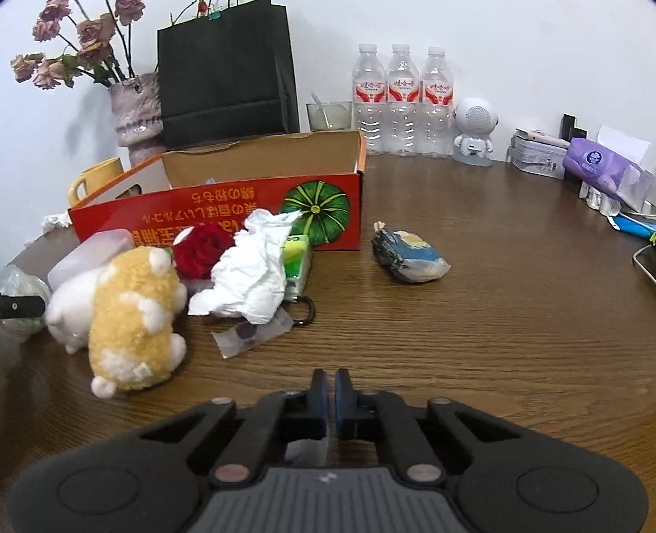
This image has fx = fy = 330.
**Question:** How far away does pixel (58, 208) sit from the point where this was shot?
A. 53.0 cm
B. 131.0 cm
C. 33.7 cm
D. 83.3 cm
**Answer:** D

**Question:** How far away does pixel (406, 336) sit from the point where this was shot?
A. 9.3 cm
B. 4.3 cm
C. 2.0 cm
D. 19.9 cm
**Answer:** D

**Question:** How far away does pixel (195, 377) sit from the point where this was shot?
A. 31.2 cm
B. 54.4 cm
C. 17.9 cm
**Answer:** C

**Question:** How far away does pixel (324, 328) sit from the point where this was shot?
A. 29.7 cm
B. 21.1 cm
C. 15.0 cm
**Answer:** B

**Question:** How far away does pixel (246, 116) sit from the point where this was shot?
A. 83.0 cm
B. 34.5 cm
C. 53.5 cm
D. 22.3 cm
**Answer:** C

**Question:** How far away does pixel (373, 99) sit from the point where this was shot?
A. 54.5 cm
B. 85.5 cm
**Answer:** A

